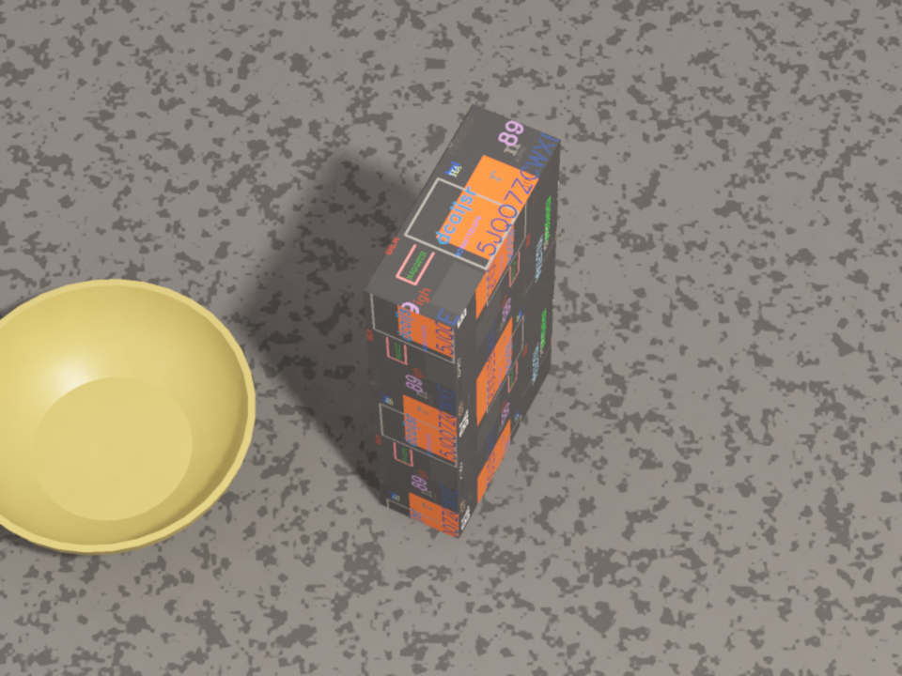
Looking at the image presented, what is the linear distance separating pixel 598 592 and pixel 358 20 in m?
0.305

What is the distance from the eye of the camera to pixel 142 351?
3.648 ft

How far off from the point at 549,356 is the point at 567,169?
10.5 cm

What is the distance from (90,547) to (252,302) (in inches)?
5.85

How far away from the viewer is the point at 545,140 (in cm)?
96.0

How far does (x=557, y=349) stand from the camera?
112.2 centimetres

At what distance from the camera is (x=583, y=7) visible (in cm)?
120.9

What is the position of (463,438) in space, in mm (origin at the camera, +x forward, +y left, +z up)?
(1010, -5, -39)

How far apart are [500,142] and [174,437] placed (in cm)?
22.5

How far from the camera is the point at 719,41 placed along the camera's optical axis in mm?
1199

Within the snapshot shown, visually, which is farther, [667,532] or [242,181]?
[242,181]

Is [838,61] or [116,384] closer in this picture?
[116,384]

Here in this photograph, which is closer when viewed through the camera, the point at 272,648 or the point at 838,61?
the point at 272,648

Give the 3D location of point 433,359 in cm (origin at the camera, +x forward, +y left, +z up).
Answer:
(95.0, 0.6, -0.8)

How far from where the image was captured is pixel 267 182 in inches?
45.86

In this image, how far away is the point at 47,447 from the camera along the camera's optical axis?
1098mm

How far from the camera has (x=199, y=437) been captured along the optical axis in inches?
43.19
